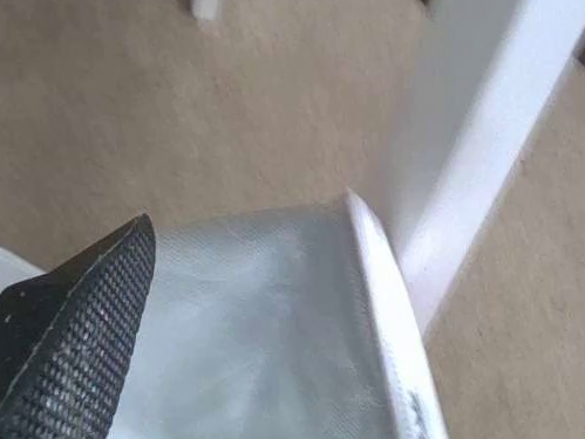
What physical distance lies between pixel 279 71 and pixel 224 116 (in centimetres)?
11.5

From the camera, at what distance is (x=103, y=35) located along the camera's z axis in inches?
27.38

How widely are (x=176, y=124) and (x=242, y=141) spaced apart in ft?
0.251

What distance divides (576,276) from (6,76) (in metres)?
0.723

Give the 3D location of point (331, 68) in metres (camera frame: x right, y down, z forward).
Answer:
(0.056, -0.163, 0.825)

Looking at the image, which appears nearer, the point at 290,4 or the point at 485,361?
the point at 485,361

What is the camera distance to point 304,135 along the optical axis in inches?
28.77

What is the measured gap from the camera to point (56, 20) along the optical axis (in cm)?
68.3

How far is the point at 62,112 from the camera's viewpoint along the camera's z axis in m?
0.616

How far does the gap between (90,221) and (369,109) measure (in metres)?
0.409

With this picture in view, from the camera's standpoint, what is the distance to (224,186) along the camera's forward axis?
2.102 feet

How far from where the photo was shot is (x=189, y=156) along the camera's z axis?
0.645 m

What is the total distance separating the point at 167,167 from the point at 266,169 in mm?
115

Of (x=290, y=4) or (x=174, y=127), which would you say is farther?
(x=290, y=4)

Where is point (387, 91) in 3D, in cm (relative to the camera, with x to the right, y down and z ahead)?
(14.2, -14.2, 84.6)

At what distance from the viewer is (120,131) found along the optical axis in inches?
24.75

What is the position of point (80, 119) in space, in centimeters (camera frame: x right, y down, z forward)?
(-22.2, -7.8, 62.0)

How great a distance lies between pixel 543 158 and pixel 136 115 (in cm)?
62.3

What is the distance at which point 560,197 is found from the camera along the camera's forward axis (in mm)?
849

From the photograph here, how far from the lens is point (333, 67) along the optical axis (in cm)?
83.0
